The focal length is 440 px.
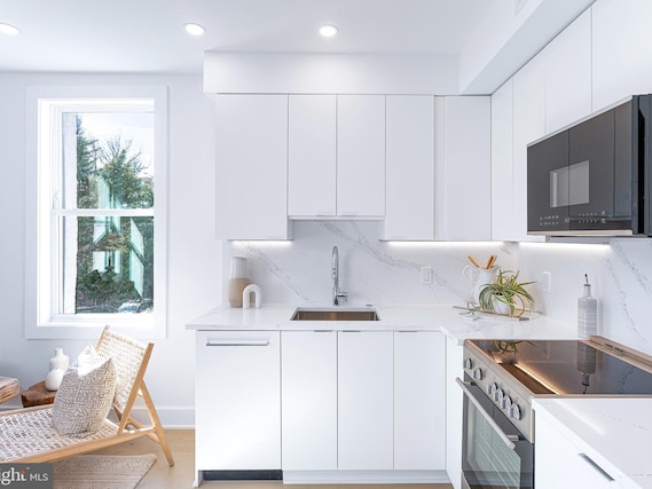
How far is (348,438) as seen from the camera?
2.34 meters

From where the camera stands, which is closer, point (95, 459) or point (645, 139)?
point (645, 139)

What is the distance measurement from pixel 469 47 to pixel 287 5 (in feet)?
3.53

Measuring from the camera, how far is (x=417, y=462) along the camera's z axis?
2.33 meters

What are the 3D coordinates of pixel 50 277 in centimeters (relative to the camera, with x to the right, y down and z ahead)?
(-201, 24, 326)

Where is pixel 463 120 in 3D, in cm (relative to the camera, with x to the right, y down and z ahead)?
(86, -78, 270)

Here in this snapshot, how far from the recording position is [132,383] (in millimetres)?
2485

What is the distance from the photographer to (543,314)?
99.6 inches

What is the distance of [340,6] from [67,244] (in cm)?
258

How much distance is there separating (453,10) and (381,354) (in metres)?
1.82

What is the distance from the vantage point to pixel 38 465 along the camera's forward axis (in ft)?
7.29

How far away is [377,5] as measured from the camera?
84.3 inches

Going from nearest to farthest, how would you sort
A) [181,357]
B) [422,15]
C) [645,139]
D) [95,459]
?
[645,139], [422,15], [95,459], [181,357]

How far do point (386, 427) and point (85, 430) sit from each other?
5.19ft

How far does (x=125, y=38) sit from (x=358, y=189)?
161cm

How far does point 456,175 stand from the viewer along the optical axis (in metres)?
2.71

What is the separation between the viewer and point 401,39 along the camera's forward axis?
2.49 meters

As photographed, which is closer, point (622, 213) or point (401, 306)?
point (622, 213)

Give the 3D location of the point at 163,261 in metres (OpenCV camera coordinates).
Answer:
(-1.14, 0.12, 3.10)

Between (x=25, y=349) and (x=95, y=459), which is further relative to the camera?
(x=25, y=349)

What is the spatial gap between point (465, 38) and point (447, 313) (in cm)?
162

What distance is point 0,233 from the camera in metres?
3.17

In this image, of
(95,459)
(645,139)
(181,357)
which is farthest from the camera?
(181,357)
